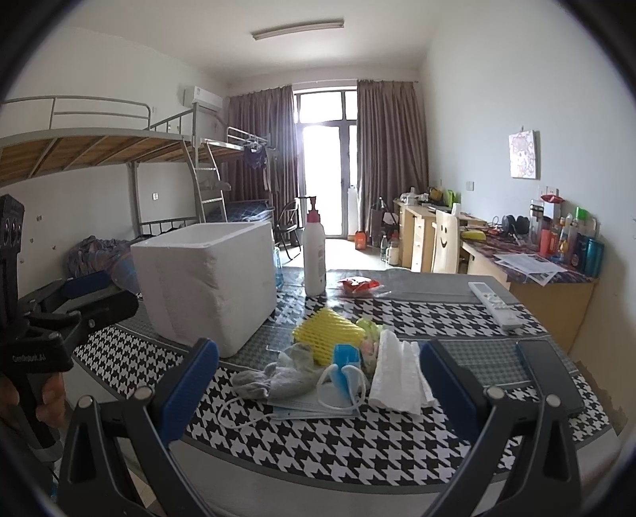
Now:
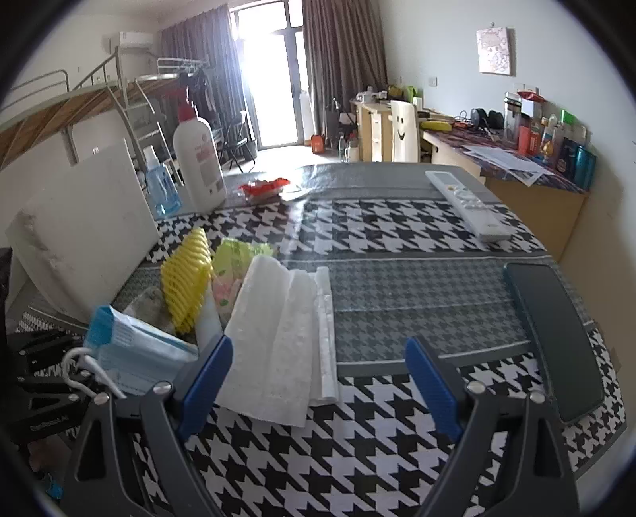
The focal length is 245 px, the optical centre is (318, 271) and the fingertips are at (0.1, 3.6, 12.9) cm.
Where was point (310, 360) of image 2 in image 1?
[419, 384]
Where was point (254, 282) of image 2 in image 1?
[387, 344]
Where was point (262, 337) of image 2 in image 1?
[396, 371]
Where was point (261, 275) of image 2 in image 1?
[389, 341]
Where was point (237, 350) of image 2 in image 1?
[386, 376]
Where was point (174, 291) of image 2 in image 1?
[320, 346]
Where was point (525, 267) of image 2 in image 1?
[530, 342]
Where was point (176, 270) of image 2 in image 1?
[316, 333]
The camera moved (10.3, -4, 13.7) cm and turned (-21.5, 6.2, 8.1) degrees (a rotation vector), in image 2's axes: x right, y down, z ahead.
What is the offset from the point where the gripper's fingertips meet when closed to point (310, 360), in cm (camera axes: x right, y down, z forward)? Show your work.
Same point in image 1: (419, 384)
Lens distortion: too large to triangulate
Depth ≈ 14.7 cm
Right of the camera ≈ -0.6 cm
Down from the camera ≈ 5.6 cm
From the fingertips = (right, down, depth) - fingertips = (-0.6, 5.6, 14.7) - (0.1, 3.6, 12.9) = (-0.7, 2.0, 1.8) cm
Would closing now pinch that exact spot? no
